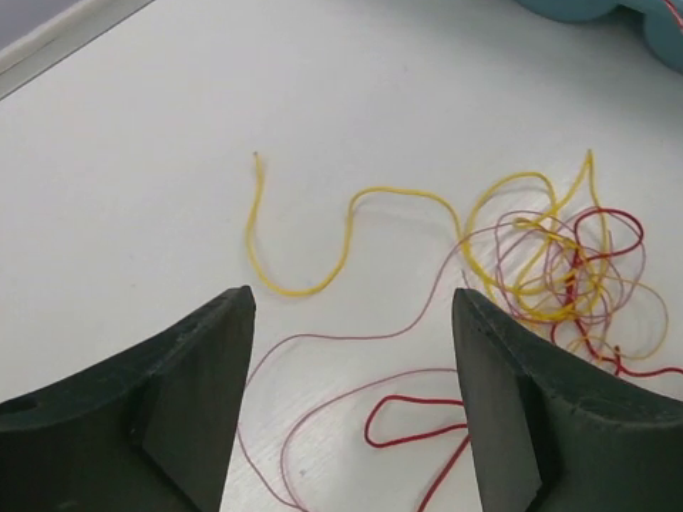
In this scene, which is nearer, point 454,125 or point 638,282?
point 638,282

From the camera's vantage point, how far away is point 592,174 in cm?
40.0

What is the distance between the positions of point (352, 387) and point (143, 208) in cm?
20.4

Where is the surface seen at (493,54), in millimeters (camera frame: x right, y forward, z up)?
(122, 435, 162)

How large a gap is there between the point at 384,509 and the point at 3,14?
1.555 feet

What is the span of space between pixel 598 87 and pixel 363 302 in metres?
0.249

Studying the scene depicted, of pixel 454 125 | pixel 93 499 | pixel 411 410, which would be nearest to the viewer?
pixel 93 499

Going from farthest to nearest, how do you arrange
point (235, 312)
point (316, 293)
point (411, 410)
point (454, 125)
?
point (454, 125)
point (316, 293)
point (411, 410)
point (235, 312)

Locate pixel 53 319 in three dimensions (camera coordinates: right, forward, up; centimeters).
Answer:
(-20.3, 40.5, -4.4)

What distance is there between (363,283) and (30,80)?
12.93 inches

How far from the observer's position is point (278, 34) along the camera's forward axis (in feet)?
1.498

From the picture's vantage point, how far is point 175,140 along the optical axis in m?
0.437

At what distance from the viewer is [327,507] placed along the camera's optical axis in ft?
1.163

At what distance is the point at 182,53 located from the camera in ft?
1.506

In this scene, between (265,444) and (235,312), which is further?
(265,444)

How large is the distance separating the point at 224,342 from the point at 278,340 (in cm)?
26.8

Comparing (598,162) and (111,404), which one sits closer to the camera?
(111,404)

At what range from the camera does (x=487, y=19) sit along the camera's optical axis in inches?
17.51

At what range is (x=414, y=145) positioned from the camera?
418 millimetres

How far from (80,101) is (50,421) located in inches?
17.72

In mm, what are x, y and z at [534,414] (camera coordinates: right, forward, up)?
(26, 75, -22)

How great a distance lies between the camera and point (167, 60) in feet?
1.504

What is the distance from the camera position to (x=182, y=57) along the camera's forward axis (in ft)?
1.501
